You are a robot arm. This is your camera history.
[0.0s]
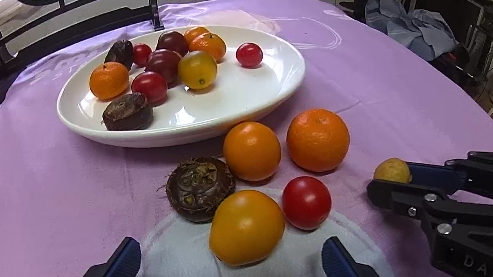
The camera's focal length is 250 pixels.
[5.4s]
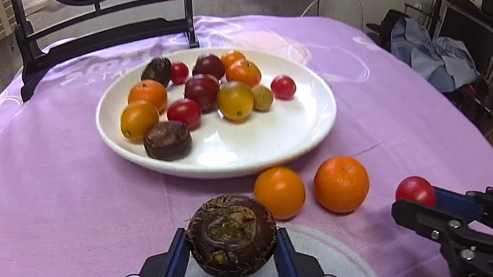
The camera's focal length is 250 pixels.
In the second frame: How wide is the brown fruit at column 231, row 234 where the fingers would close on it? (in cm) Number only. 4.2
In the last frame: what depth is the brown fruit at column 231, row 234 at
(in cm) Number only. 10.9
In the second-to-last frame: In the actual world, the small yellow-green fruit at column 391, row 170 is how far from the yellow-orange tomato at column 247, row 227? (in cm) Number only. 10.0
